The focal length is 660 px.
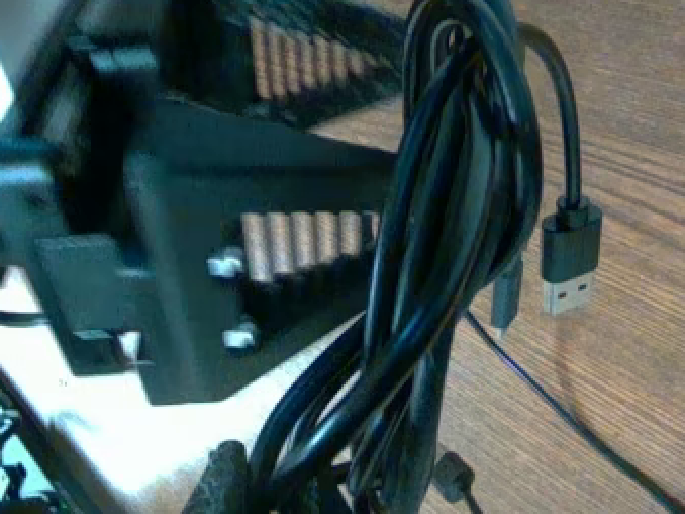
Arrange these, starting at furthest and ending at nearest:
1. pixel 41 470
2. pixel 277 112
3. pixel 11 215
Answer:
pixel 41 470
pixel 277 112
pixel 11 215

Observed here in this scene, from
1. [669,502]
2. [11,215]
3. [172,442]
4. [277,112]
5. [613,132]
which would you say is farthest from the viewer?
[172,442]

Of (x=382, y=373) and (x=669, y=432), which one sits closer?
(x=382, y=373)

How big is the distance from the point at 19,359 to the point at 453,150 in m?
0.554

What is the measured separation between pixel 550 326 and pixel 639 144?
0.094 meters

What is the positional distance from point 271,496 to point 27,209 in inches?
2.81

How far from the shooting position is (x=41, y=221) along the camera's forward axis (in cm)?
11.5

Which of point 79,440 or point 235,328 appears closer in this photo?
point 235,328

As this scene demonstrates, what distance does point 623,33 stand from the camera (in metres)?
0.330

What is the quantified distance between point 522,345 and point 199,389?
0.227m

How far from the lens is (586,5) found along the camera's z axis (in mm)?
342

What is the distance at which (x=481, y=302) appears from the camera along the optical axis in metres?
0.342

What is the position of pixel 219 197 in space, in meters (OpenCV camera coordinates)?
(-0.021, -0.010, 0.111)

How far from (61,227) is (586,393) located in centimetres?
26.2

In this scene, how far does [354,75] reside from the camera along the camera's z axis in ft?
0.637

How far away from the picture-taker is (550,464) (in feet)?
1.028

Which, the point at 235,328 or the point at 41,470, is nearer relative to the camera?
the point at 235,328

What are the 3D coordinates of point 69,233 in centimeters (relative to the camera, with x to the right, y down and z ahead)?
(-5.0, -0.4, 11.6)

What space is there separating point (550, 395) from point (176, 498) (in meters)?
0.252

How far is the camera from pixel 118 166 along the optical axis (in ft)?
0.438

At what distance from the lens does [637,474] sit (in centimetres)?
29.5

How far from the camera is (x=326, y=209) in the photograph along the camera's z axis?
4.77 inches

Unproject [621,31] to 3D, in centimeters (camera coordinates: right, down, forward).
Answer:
(13.6, -11.1, 33.1)
